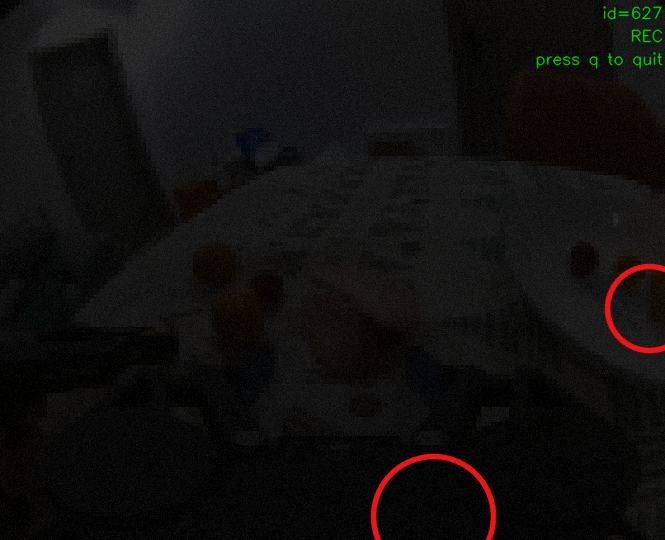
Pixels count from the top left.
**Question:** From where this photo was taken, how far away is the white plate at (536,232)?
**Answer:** Roughly 202mm.

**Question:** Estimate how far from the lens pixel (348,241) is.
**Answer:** Roughly 268mm.

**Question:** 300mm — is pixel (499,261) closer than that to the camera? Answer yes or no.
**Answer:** Yes.

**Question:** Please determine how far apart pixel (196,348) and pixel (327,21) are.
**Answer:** Roughly 1774mm.

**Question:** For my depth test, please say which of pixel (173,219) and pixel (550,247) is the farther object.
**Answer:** Pixel (173,219).

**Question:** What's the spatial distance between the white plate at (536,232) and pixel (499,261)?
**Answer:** Roughly 38mm.

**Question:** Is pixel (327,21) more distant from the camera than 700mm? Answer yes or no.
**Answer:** Yes.

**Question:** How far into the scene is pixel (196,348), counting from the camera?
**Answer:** Roughly 209mm.

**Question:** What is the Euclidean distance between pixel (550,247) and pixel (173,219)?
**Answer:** Roughly 2892mm.

